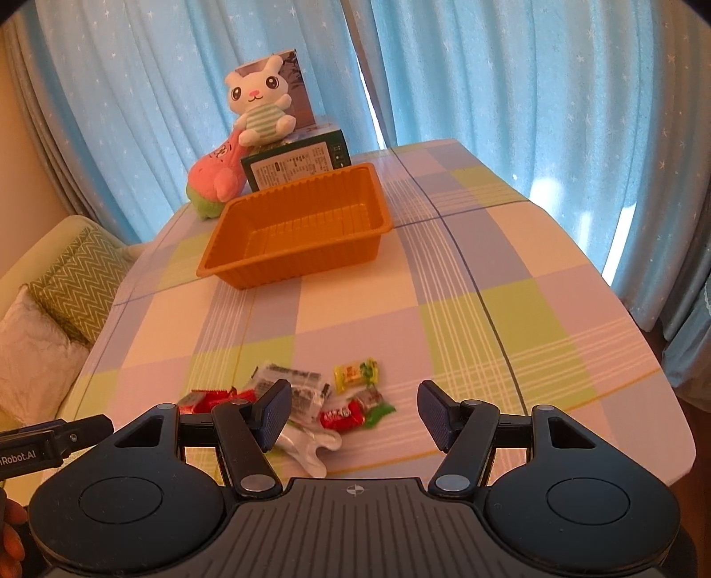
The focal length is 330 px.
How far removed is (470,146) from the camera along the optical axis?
0.805 meters

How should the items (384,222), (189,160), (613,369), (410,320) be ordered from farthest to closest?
(189,160) > (384,222) > (410,320) > (613,369)

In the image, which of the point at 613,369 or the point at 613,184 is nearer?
the point at 613,369

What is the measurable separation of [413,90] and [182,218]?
697mm

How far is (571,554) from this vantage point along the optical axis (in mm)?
33

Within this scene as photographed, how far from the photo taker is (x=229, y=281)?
17.70 inches

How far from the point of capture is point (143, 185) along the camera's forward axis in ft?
3.653

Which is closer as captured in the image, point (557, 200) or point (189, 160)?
point (557, 200)

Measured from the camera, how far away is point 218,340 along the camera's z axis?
40.8 centimetres

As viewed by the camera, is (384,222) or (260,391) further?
(384,222)

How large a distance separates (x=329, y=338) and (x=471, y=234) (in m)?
0.250

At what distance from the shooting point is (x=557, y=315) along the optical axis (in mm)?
314

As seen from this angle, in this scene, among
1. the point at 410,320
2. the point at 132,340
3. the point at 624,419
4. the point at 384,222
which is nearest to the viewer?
the point at 624,419

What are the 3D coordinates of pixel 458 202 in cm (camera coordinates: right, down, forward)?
(17.2, -17.4, 51.4)

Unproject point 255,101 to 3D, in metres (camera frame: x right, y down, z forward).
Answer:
(-0.188, -0.390, 0.525)

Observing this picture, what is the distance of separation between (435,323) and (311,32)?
75.9cm

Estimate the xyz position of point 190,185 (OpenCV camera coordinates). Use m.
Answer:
(-0.373, -0.278, 0.658)

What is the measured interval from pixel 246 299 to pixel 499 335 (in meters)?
0.334

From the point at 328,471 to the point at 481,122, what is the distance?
0.883 metres

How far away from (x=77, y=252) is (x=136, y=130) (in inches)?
20.62

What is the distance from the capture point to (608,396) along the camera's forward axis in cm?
23.3

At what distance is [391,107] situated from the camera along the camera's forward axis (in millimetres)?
751

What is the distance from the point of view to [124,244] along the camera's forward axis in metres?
1.304
